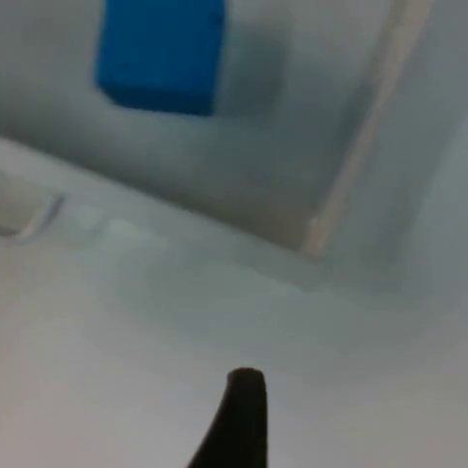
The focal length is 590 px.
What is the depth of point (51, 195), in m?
0.306
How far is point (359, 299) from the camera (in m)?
0.299
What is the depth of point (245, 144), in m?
0.308
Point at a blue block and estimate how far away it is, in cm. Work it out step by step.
Pixel: (160, 46)
Endpoints: (99, 47), (220, 58)
Size in the image = √((220 − 99)² + (58 − 47)²) = 121 px
Actual size ≈ 5.1 cm
Depth = focal length × actual size / size in the image = 590 × 5.1 / 121 = 24.9 cm
